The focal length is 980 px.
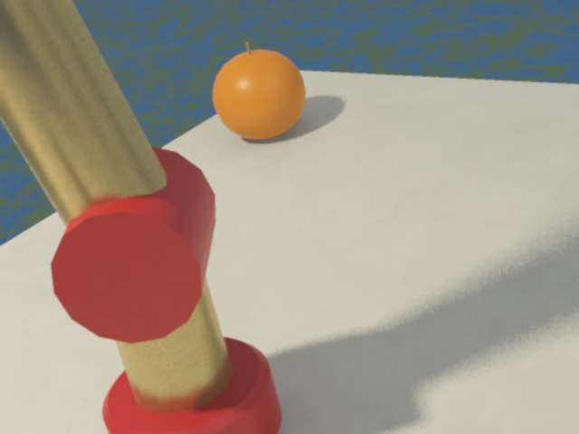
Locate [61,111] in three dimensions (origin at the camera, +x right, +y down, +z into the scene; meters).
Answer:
(-0.092, -0.043, 0.398)

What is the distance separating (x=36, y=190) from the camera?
287.3 cm

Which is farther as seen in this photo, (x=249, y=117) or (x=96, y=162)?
(x=249, y=117)

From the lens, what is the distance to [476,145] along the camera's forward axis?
744 millimetres

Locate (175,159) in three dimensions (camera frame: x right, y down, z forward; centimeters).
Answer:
(-5.3, -2.7, 46.1)

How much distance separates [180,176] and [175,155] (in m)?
0.018

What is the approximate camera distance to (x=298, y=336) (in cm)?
56.3

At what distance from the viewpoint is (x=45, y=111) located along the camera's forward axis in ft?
1.299

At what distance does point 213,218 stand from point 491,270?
7.59 inches

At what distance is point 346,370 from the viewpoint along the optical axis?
20.66 inches

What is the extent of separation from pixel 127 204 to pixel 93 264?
3.0cm

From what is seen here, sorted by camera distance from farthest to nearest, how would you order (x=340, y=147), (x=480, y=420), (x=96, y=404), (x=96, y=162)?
1. (x=340, y=147)
2. (x=96, y=404)
3. (x=480, y=420)
4. (x=96, y=162)

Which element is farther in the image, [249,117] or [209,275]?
[249,117]

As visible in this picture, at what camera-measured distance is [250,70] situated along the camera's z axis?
80.5cm

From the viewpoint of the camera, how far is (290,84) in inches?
31.92

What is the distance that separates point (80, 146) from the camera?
40.4cm

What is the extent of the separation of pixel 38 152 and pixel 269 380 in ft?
0.520

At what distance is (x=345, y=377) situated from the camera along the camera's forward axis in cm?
51.9

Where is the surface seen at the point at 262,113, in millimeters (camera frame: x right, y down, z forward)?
(-22, -85, 805)

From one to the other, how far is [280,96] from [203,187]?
354 millimetres

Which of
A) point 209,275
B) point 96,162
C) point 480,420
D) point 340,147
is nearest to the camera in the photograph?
point 96,162

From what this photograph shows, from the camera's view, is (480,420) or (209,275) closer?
(480,420)

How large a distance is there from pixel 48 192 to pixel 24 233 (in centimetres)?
37.0
